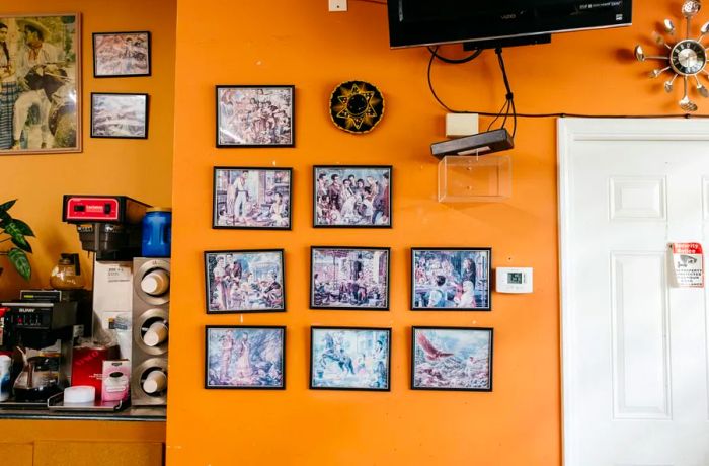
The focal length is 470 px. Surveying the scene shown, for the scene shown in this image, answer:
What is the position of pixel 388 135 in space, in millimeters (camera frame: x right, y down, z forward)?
(152, -437, 2096)

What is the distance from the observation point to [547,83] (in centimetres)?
210

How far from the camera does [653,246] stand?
2.08 m

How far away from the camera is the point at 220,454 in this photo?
2.04m

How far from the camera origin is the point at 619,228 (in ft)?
6.88

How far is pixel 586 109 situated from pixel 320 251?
52.7 inches

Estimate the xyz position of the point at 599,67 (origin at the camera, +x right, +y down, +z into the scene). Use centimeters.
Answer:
(109, -74, 209)

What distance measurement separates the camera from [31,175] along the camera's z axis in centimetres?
279

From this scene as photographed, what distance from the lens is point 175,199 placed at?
2102 millimetres

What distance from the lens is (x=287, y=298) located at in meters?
2.07

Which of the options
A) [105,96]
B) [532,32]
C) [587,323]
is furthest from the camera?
[105,96]

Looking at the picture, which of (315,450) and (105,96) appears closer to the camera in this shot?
(315,450)

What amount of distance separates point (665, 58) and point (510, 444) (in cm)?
182

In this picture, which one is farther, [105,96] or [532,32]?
[105,96]

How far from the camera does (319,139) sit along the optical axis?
82.5 inches

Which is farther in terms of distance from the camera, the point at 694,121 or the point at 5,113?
the point at 5,113

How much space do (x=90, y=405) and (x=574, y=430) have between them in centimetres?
216

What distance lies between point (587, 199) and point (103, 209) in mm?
2272

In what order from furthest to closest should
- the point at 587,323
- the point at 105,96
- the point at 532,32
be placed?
the point at 105,96, the point at 587,323, the point at 532,32

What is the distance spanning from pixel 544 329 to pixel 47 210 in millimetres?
2804

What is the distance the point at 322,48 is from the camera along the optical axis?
2.13 meters

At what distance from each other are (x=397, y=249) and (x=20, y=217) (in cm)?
230

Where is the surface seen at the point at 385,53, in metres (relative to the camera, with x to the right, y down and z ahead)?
(0.14, -0.82, 2.13)
